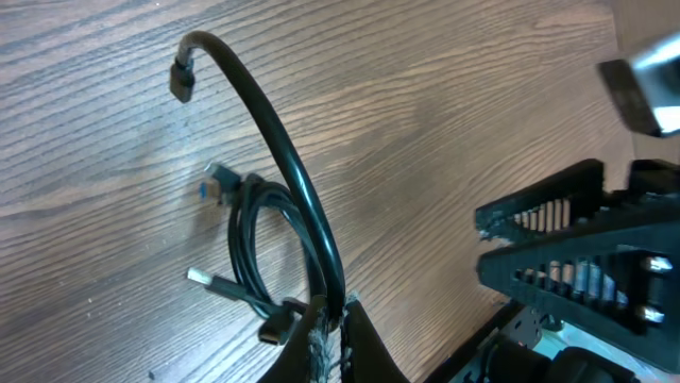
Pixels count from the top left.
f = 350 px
Of the point at (196,160) and the point at (328,207), the one farther from the camera is the point at (328,207).
From the camera's viewpoint, the closer of the point at (264,67) and the point at (616,19) is the point at (264,67).
From where the picture was taken, the point at (77,326) is about 257 millimetres away.
In the depth comparison of the point at (352,280) and the point at (464,322), the closer one is the point at (352,280).
